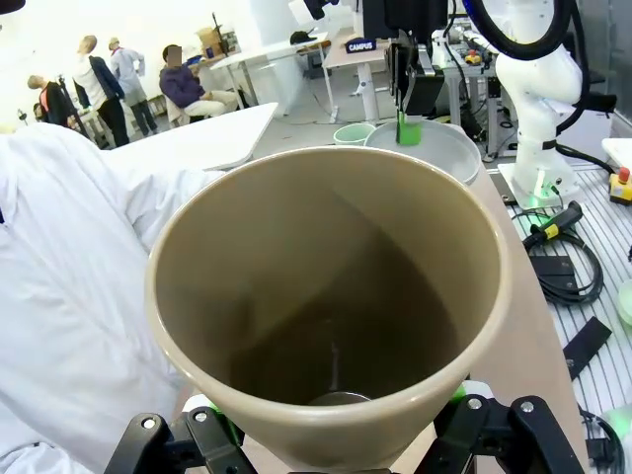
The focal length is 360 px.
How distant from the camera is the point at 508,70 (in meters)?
0.741

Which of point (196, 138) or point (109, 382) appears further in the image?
point (196, 138)

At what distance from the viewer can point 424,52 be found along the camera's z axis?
0.276 meters

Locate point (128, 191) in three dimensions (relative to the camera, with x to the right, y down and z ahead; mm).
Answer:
(-297, -83, 515)

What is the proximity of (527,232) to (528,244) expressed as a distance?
7.5 cm

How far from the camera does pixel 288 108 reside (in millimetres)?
4051

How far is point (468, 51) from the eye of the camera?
208.5 cm

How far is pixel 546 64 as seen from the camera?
2.015ft

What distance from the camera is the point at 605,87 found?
76.65 inches

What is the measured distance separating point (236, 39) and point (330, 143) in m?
2.141

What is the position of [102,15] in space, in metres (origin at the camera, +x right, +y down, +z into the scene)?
(-2.925, -3.126, 3.573)

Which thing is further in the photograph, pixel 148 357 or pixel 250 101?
pixel 250 101

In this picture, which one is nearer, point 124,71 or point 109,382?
point 109,382

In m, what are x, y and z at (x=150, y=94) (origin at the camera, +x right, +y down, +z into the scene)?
(-2.474, -2.235, 4.680)

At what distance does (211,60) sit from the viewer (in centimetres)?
371.5

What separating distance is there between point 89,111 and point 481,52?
168.43 inches

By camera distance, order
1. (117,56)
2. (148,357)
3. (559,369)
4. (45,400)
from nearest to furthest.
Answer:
1. (45,400)
2. (559,369)
3. (148,357)
4. (117,56)

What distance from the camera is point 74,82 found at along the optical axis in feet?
10.125

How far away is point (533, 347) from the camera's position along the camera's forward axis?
44.1 centimetres

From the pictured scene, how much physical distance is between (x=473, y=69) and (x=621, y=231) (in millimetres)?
1648

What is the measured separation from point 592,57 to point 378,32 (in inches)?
121.60

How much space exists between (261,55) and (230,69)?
1.613 ft

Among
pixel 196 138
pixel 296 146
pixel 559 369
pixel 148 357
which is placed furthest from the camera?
pixel 296 146
